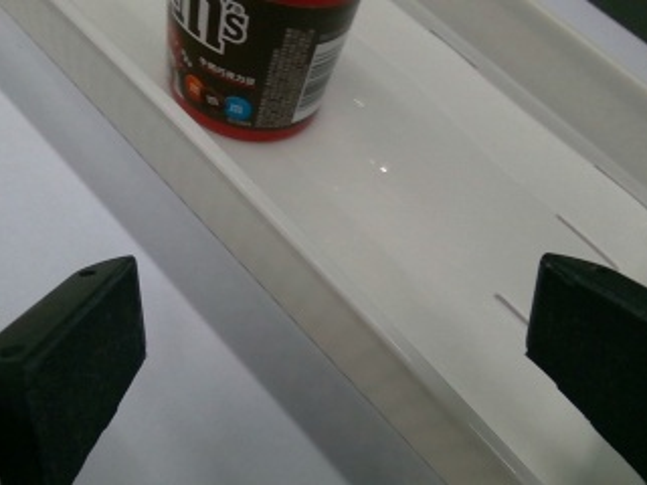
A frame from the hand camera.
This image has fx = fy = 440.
**Question:** Taking the spot at (395,203) as the reference, how far behind it is the spot at (496,98) in depth? In cm, please. A rough figure will do. Say it as you would aloud.
**Answer:** six centimetres

**Question:** Taking the spot at (645,348) as the reference, how far behind it is the spot at (201,211) in depth? In cm, please. A rough figure will do. Say it as you would aloud.
**Answer:** seven centimetres

**Question:** Depth to the spot at (191,180), please. In cm, please. A rough figure will do. Say it as you would aloud.
**Answer:** fourteen centimetres

**Question:** Does the spot at (336,378) lie beyond 25 centimetres of the camera? Return a boolean.
**Answer:** false

**Question:** Give the depth of the spot at (478,397) relative to the camera. In cm, please. A rough figure will do. Say it as you would aloud.
**Answer:** fifteen centimetres

**Question:** Measure the spot at (395,203) to the spot at (478,397), straight line. In cm, please. A rough figure will do. Say it as you would aloud.
**Answer:** eight centimetres

